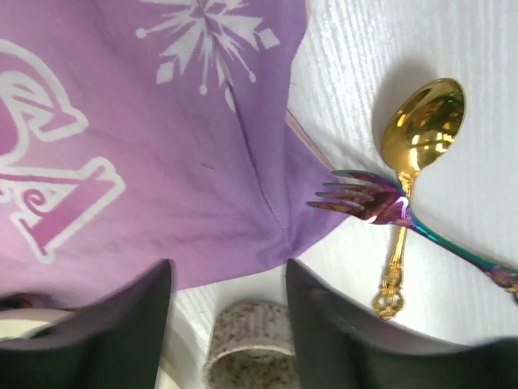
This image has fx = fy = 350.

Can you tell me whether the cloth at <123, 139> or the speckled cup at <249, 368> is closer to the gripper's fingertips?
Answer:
the cloth
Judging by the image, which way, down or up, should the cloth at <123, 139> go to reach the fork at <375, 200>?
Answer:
down
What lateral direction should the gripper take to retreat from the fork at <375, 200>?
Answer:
left
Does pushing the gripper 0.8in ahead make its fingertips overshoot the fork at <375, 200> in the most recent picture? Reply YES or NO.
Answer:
NO
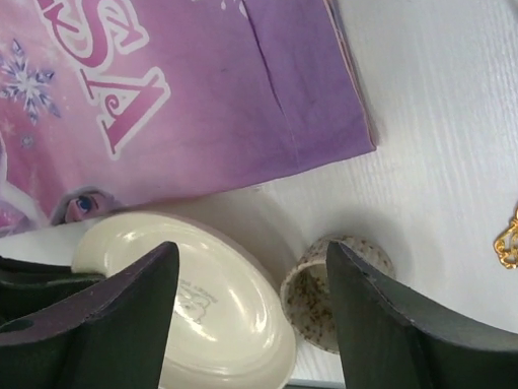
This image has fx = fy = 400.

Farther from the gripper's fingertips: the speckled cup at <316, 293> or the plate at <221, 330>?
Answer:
the plate
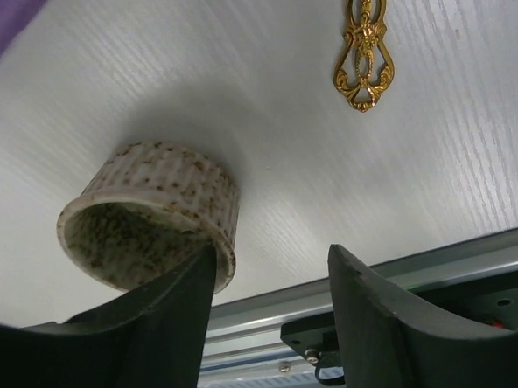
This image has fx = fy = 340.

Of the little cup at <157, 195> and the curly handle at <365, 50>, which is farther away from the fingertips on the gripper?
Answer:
the curly handle
